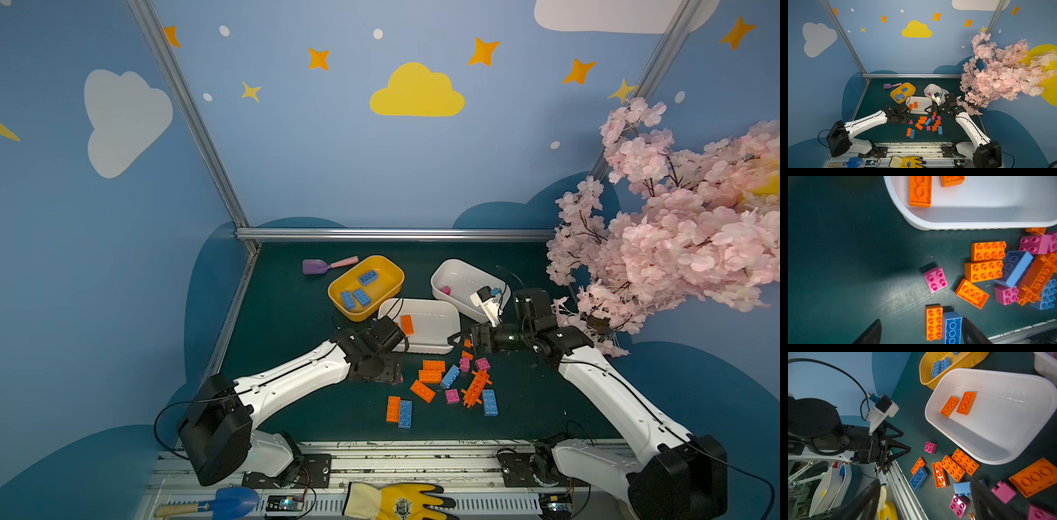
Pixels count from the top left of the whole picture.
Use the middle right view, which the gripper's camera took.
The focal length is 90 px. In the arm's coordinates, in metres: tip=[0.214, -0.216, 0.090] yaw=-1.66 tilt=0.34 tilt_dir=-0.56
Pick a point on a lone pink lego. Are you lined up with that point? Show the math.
Lone pink lego: pixel (935, 279)
Going straight down, the gripper lands at: (913, 289)
Offset right in the picture ≈ 0.036 m
Offset up in the picture ≈ 0.020 m
Picture right, in the arm's axes = (cos(yaw), sin(yaw)) = (cos(-1.66), sin(-1.66)) = (-0.089, -0.996)
Picture up, in the arm's axes = (-sin(yaw), cos(yaw)) = (0.996, -0.089)
Move = offset right · picture right + offset up · picture up = 0.036 · (-0.089, -0.996) + 0.020 · (0.996, -0.089) = (0.017, -0.038) m
Goal = tip + move = (0.214, -0.216) + (0.017, -0.038) = (0.231, -0.254) m
Distance to move = √(0.017² + (-0.038)²) = 0.042 m
Lined up (within 0.02 m)? 0.042 ≥ 0.02, so no
